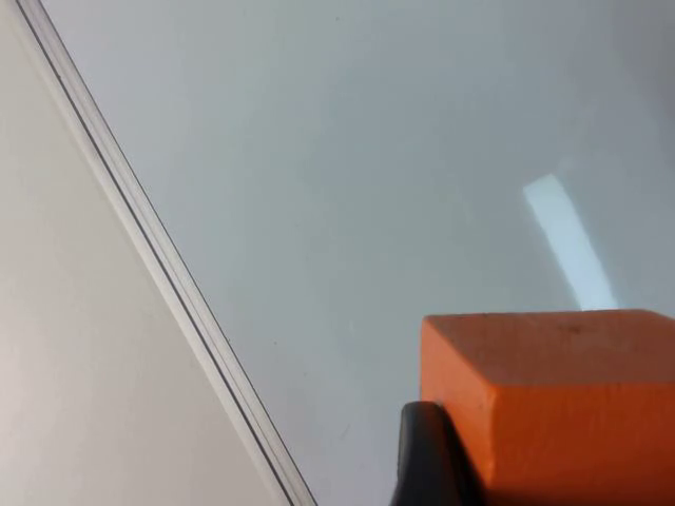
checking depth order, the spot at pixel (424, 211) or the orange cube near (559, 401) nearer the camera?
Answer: The orange cube near (559, 401).
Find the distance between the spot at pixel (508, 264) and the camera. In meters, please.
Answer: 0.330m.
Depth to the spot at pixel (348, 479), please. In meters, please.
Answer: 0.318m.
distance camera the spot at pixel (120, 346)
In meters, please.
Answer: 0.329m.
